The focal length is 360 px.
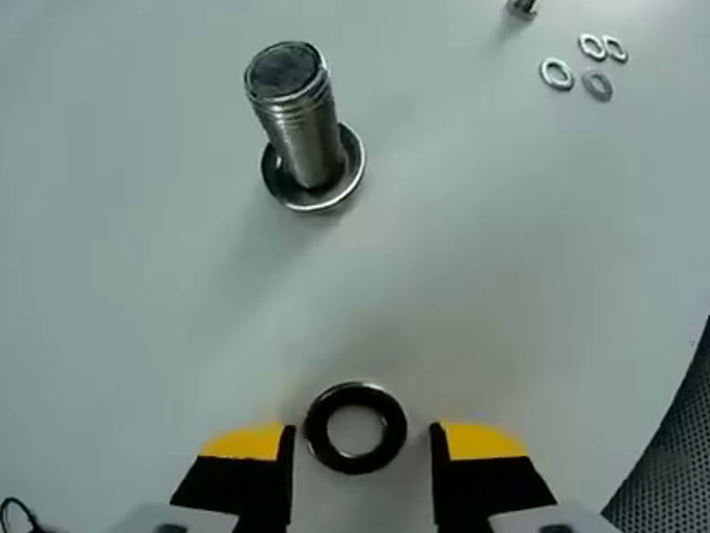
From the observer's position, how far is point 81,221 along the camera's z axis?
0.135m

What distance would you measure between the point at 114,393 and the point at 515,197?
18.8 cm

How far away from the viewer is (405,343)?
0.417ft

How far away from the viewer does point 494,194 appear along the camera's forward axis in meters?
0.133

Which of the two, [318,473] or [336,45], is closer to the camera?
[318,473]

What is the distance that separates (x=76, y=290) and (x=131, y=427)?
0.067m

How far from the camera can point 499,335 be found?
0.416 ft

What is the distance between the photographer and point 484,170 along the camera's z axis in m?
0.135

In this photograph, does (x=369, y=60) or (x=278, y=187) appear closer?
(x=278, y=187)

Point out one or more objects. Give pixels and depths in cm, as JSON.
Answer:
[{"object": "threaded stud", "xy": [297, 107], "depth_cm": 7.2}, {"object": "black washer", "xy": [355, 427], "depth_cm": 12.3}]

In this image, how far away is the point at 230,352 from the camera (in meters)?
0.127

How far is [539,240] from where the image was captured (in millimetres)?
131

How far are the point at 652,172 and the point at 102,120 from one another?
0.931 feet

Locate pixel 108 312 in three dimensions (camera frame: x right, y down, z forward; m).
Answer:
(-0.106, 0.020, 0.130)

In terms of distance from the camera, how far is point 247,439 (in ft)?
0.293

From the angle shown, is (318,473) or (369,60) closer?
(318,473)

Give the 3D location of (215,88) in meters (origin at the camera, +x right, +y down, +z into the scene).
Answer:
(-0.063, -0.081, 0.142)

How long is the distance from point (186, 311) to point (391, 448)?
9.3cm
